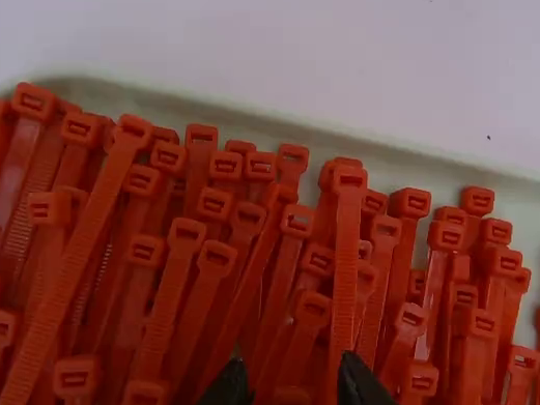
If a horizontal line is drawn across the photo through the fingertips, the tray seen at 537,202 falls above it.
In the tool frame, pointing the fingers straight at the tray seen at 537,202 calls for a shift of 8.2 cm to the right and 2.2 cm up.
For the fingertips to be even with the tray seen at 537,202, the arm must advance 5.5 cm.
